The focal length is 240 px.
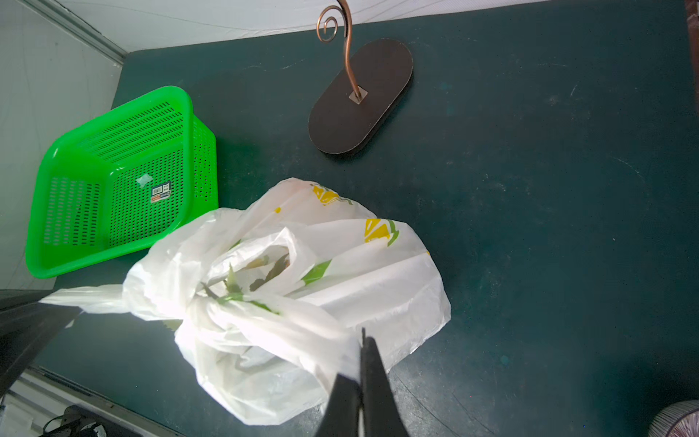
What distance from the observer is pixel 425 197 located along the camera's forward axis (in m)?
0.377

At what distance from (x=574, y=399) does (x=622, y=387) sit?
51 mm

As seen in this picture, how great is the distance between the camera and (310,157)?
1.475 ft

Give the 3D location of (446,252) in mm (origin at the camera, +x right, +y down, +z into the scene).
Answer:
(128, 53, 353)

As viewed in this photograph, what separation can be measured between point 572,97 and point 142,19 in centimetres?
86.7

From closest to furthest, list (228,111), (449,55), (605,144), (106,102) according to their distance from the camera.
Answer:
(605,144)
(449,55)
(228,111)
(106,102)

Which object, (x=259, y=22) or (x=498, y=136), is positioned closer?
(x=498, y=136)

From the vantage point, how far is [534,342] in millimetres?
304

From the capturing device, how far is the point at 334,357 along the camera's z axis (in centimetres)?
7.5

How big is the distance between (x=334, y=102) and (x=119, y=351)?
2.010 ft

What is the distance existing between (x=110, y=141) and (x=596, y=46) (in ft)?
2.916

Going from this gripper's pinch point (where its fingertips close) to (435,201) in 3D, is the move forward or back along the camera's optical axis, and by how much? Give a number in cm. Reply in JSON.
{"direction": "forward", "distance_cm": 27.6}

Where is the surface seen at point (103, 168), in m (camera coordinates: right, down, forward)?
(-0.593, -0.098, 0.569)

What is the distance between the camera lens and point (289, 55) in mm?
514

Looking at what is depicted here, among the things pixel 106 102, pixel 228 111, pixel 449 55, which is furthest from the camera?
pixel 106 102

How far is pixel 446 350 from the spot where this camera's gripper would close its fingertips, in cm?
28.7

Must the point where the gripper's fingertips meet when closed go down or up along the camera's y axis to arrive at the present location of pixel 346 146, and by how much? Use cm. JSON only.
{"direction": "up", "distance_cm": 15.6}

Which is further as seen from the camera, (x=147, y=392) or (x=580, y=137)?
(x=147, y=392)

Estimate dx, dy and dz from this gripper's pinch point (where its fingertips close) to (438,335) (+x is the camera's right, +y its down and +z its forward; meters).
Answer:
(0.109, 0.104, 0.239)

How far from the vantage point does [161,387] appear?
0.439 m

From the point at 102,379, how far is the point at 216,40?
715mm

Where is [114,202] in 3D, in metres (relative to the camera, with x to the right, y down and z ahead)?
(-0.564, -0.024, 0.566)

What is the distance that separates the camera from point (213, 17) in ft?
1.739

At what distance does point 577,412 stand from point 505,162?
0.960 feet

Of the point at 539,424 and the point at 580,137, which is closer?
the point at 539,424

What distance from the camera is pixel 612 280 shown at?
29.5cm

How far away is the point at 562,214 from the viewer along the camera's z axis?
1.060 feet
